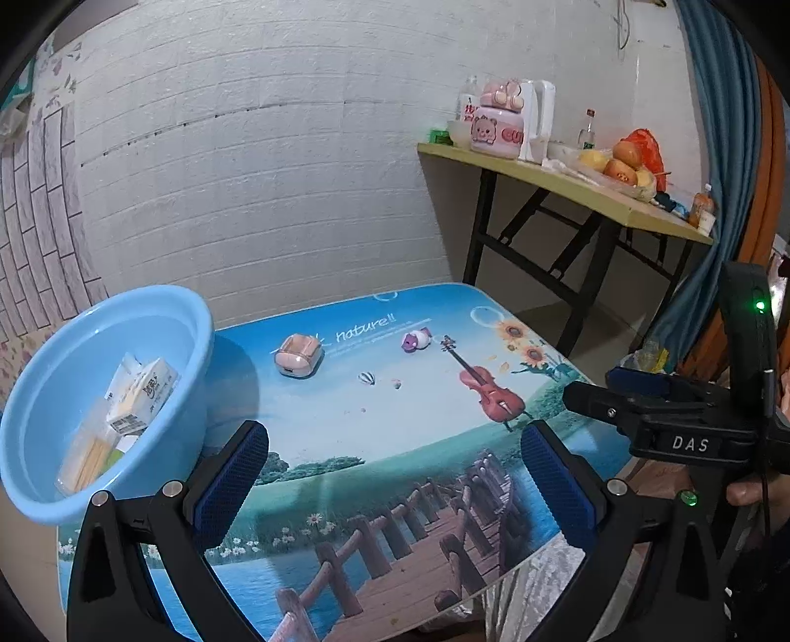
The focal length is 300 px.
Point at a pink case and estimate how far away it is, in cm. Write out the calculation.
Position in the image: (297, 355)
Endpoints: (276, 350), (321, 361)
Span in the image = √((321 − 276)² + (361 − 350)²) = 46 px
Actual span ≈ 4.6 cm
Depth = focal length × actual span / span in the image = 300 × 4.6 / 46 = 30.0 cm
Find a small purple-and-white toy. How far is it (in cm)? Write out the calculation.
Position in the image: (416, 340)
Endpoints: (401, 345), (431, 336)
Span in the image = √((431 − 401)² + (345 − 336)²) = 31 px
Actual span ≈ 3.4 cm
Depth = focal length × actual span / span in the image = 300 × 3.4 / 31 = 32.9 cm
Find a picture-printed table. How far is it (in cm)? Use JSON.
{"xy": [395, 474], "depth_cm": 21.2}
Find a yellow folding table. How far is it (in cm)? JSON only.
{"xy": [567, 182], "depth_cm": 34.8}
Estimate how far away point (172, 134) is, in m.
0.425
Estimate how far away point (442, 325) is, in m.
0.375
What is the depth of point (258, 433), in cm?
9.8
